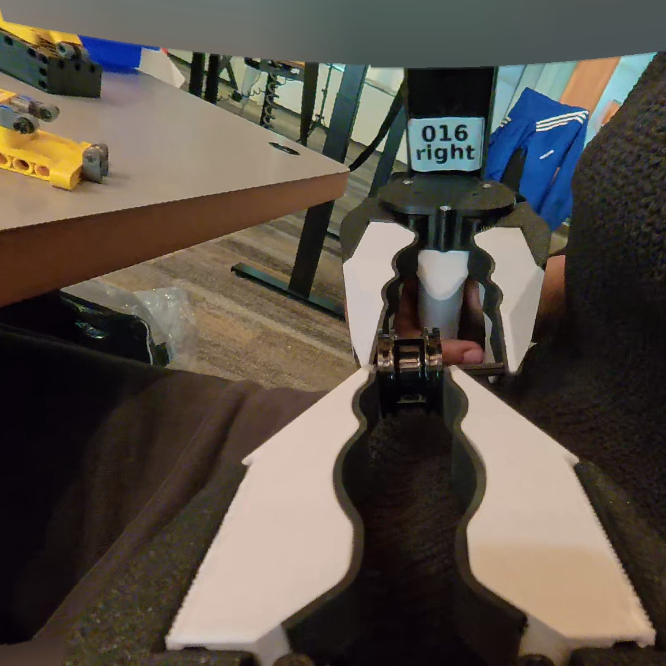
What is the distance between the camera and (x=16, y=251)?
0.218 m

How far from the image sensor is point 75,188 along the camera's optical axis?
0.273m

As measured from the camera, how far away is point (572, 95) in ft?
7.997

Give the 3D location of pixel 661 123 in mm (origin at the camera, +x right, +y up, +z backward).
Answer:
(125, 78, -174)

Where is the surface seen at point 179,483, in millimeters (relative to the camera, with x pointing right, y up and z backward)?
(-81, -85, -259)

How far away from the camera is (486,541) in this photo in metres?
0.069

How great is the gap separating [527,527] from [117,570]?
0.704ft

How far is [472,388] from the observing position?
0.115 metres

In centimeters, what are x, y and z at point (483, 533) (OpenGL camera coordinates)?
(2.5, -3.4, -7.0)

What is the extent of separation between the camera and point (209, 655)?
0.191 feet

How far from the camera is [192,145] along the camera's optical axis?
1.448ft

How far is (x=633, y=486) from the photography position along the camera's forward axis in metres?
0.139

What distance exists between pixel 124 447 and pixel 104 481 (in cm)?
2.2

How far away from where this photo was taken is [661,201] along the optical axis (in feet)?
0.525
